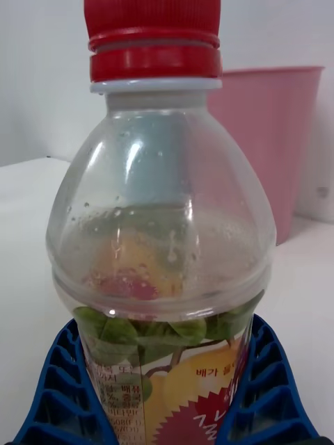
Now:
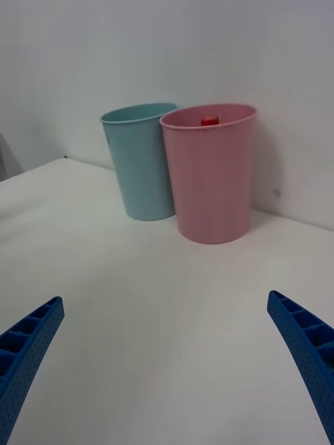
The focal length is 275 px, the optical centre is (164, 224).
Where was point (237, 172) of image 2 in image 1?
[292, 147]
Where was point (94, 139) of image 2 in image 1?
[84, 132]
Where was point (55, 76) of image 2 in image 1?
[44, 58]
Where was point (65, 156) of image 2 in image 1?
[48, 156]
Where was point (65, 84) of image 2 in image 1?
[55, 67]
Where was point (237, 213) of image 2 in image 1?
[283, 208]
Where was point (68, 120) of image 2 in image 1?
[55, 111]
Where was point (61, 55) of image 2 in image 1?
[54, 31]
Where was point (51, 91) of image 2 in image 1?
[38, 77]
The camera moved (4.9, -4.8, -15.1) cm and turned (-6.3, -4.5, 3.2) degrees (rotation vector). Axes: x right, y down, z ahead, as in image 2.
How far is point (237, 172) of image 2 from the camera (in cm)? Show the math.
Same point in image 1: (292, 147)
Lens distortion: small
With the camera's turn undone = (292, 147) rotated by (6.3, 4.5, -3.2) degrees = (319, 101)
Shift in x = 319 - 237 = 82 px
Pixels from centre = 319 - 164 = 155 px
Depth = (focal length * move right - pixels from centre * move ahead) / shift = (275 * 4.9 - 155 * (-15.1)) / 82 = (1347.5 - (-2340.5)) / 82 = 3688 / 82 = 45.0 cm
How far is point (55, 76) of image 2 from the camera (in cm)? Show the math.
Same point in image 1: (44, 58)
Lens distortion: too large to triangulate
Depth by eye: about 86.7 cm
